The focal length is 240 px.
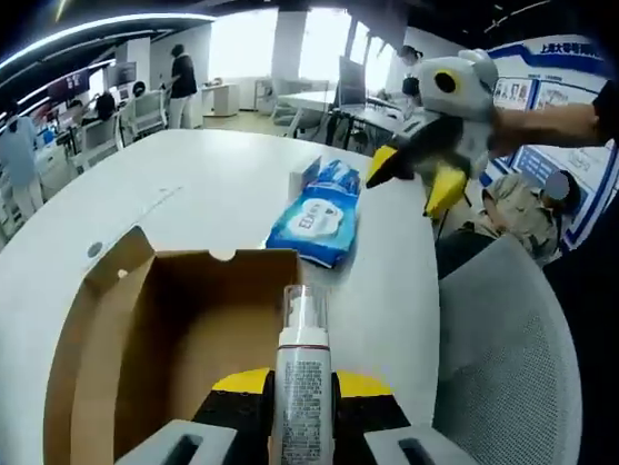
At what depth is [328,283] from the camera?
1.047 feet

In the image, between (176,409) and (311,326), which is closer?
(311,326)

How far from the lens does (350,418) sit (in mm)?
60

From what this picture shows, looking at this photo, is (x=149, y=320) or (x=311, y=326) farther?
(x=149, y=320)

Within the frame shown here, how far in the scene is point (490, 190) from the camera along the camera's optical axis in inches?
39.01

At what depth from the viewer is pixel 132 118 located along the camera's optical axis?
6.323 feet

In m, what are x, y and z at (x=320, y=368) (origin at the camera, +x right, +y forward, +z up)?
(0.005, 0.094, -0.062)

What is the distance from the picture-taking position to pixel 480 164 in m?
0.168

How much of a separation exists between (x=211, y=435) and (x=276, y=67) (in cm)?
483.9

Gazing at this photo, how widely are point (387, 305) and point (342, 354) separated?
0.100 meters

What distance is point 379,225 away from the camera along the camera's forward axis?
44.4cm

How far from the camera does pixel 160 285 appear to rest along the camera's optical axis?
0.205 meters

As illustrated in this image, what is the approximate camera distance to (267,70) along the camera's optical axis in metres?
3.644

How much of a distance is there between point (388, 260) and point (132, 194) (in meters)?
0.586

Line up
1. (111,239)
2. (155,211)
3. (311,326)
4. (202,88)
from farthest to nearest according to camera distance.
(202,88), (155,211), (111,239), (311,326)

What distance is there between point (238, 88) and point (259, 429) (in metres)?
4.798

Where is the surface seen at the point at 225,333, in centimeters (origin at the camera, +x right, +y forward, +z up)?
(-9.8, 23.9, -11.4)
